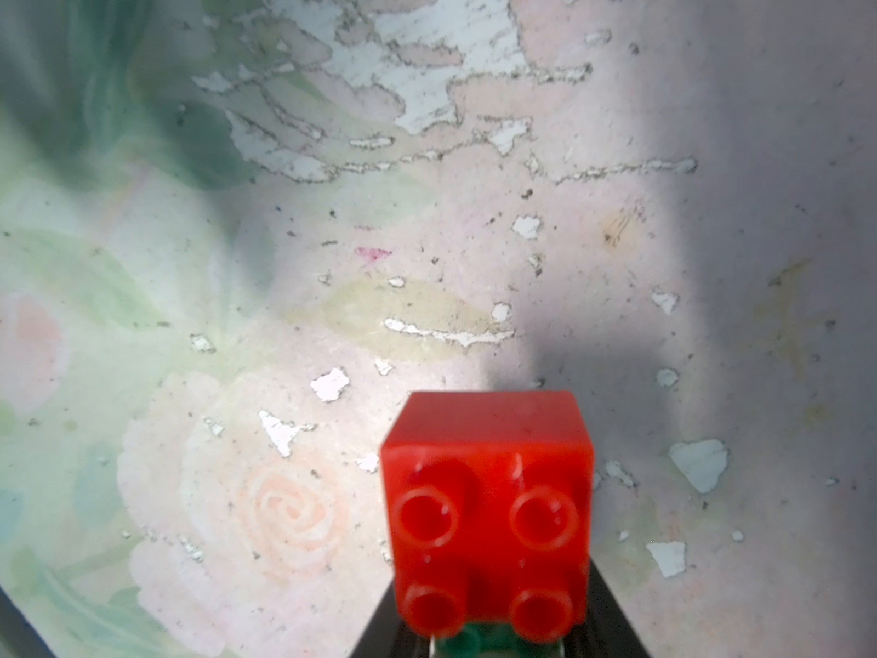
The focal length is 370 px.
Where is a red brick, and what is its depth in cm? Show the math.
Position in the image: (487, 449)
Edge pixels: (387, 517), (590, 517)
Size in the image = 590 - 387 = 203 px
Real size ~ 3.3 cm
Distance = focal length * real size / size in the image = 370 * 3.3 / 203 = 6.0 cm
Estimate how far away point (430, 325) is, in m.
0.119
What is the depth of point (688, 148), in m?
0.110
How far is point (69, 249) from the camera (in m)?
0.113
